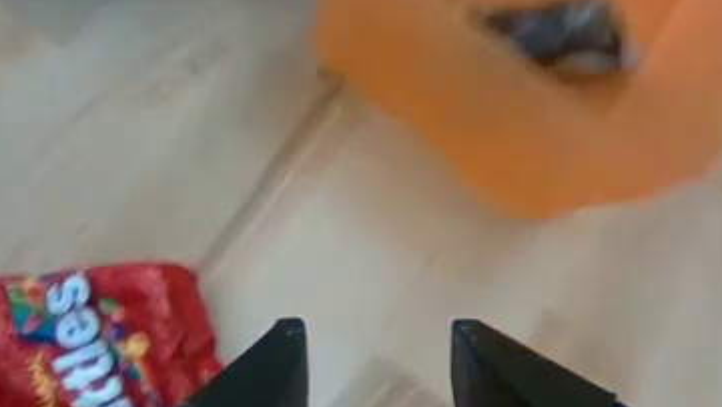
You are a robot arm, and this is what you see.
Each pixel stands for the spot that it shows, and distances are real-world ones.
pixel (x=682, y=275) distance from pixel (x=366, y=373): 5.1 inches
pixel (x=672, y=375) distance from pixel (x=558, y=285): 2.1 inches
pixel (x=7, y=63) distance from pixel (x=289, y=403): 6.5 inches
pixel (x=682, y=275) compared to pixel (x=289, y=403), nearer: Pixel (x=289, y=403)
